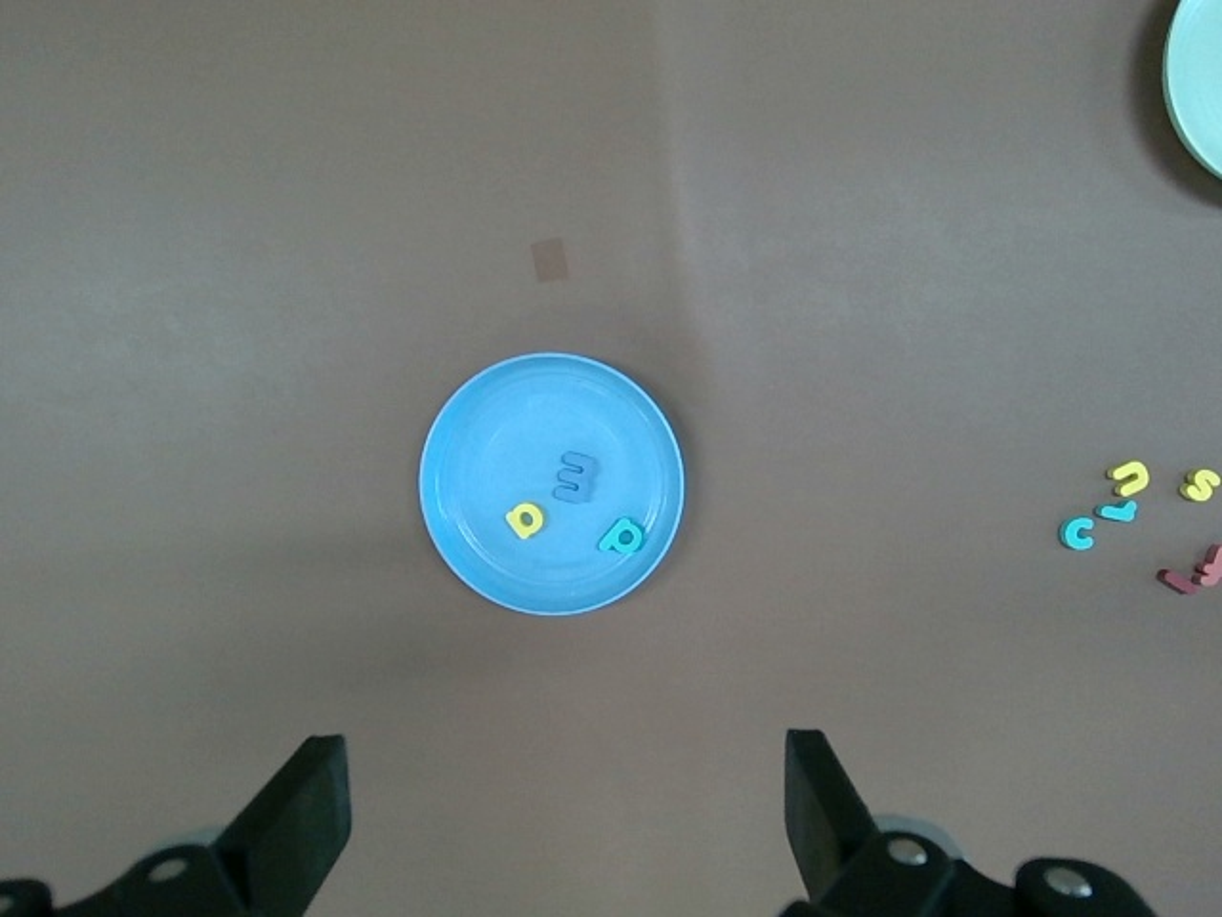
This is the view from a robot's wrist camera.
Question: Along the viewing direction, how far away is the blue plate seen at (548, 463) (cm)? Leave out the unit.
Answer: 56.9

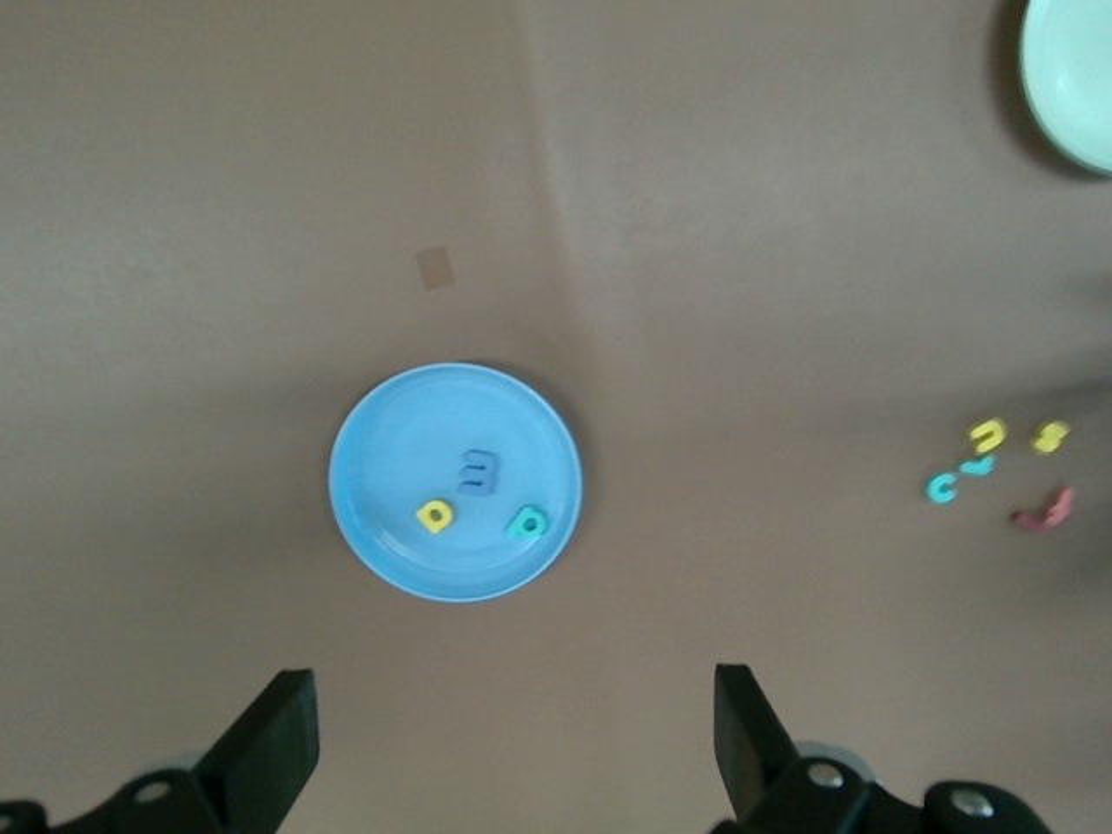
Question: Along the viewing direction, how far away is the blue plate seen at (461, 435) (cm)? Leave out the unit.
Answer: 54.2

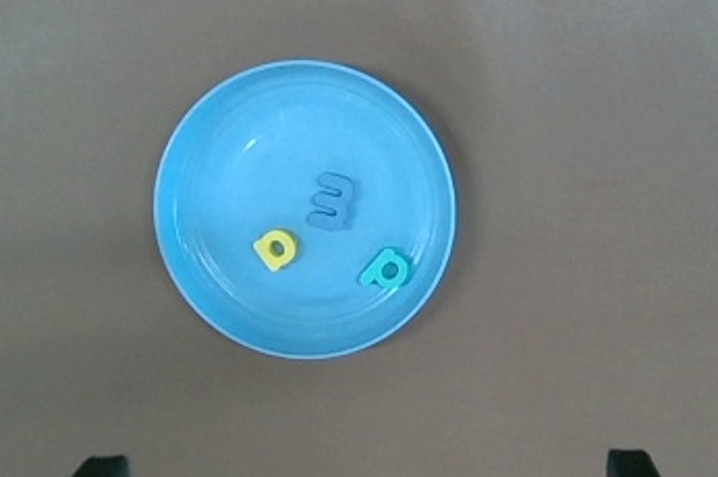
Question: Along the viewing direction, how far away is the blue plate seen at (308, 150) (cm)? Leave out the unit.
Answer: 53.9

